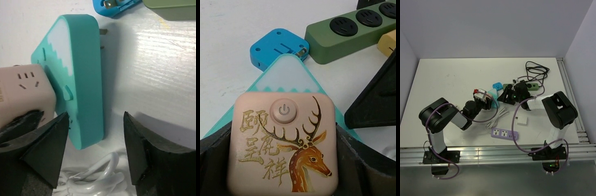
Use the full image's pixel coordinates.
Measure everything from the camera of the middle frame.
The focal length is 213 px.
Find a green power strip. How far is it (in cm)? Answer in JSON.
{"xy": [361, 29], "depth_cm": 27.3}
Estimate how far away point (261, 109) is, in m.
0.114
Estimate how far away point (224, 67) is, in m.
0.253
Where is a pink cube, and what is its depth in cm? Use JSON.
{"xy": [284, 145], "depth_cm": 10.7}
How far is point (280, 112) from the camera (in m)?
0.112
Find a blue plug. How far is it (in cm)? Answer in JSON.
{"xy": [275, 47], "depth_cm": 25.6}
